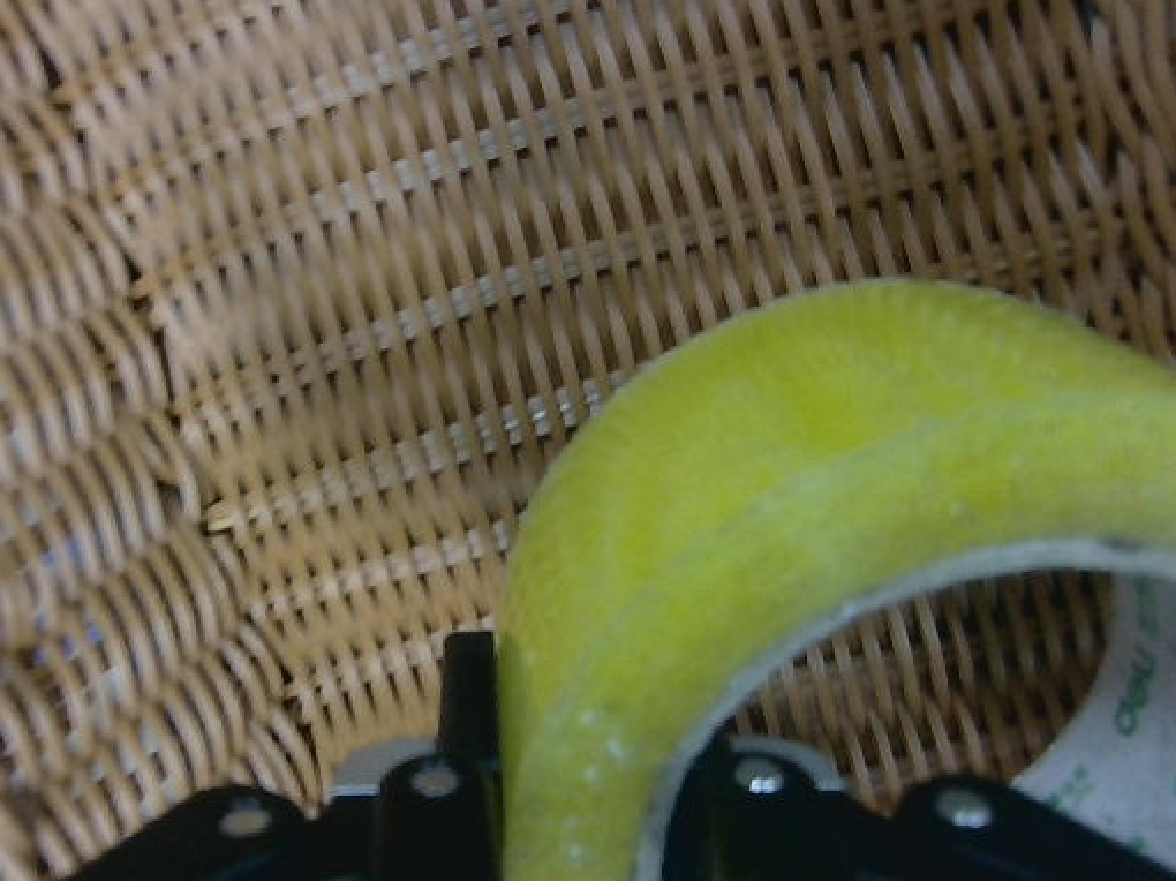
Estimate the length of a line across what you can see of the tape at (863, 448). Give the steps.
Actual size ≈ 8.0 cm
Opposite edges: (506, 797), (1111, 343)
Size in pixels = √((1111 - 506)² + (797 - 343)²) = 756 px
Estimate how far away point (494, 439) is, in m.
0.203
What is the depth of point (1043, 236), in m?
0.185
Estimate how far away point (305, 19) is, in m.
0.190
